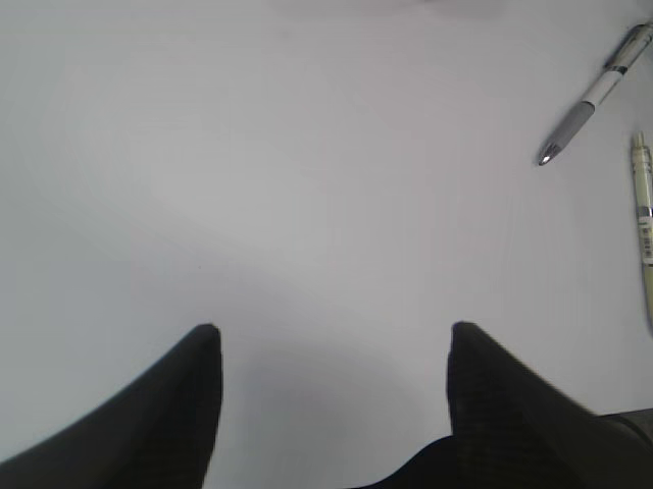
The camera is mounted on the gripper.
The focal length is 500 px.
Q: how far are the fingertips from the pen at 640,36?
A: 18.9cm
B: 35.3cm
B
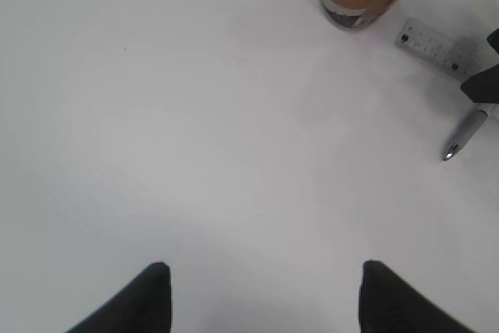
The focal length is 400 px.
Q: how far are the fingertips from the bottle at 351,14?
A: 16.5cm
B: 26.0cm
B
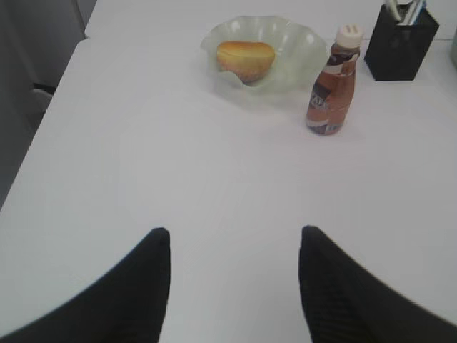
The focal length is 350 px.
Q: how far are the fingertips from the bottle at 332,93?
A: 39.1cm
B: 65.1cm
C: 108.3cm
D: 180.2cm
A
